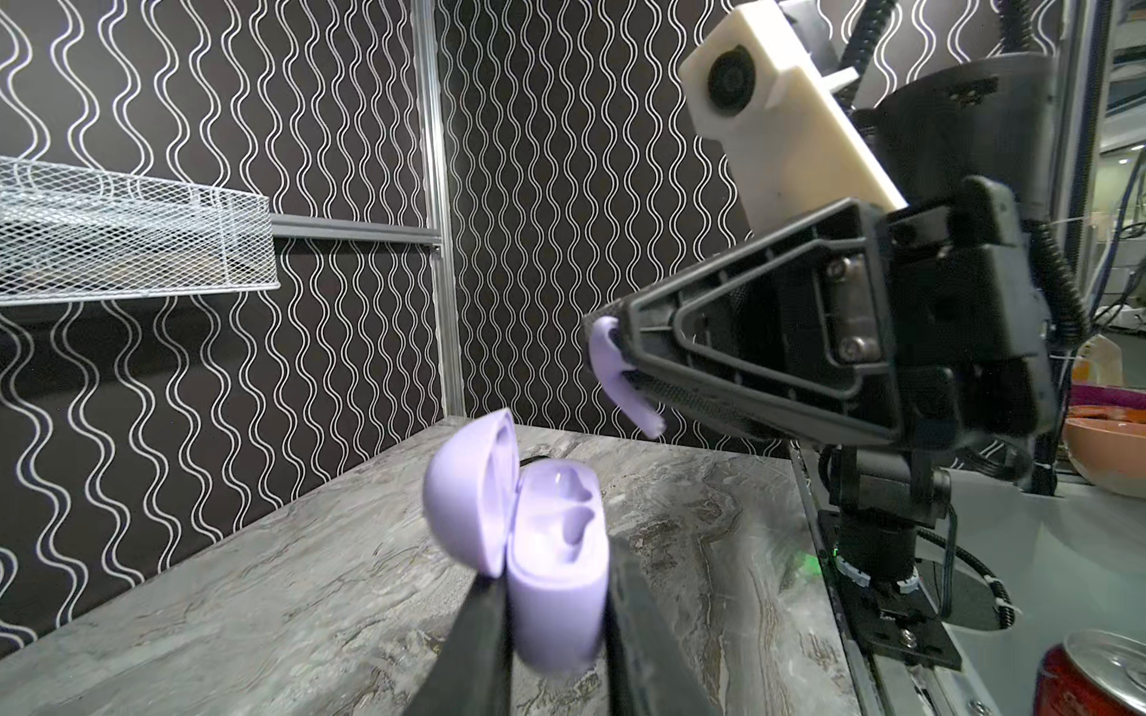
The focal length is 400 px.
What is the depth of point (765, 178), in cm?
15.8
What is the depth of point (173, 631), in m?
0.395
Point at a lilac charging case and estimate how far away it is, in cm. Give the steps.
Pixel: (523, 525)
Edge pixels: (460, 429), (602, 628)
Size in pixels = √((602 − 460)² + (628 − 429)²) = 244 px
Physical size ≈ 4.6 cm
Depth = focal length × physical size / size in pixels = 400 × 4.6 / 244 = 7.5 cm
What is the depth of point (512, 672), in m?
0.061
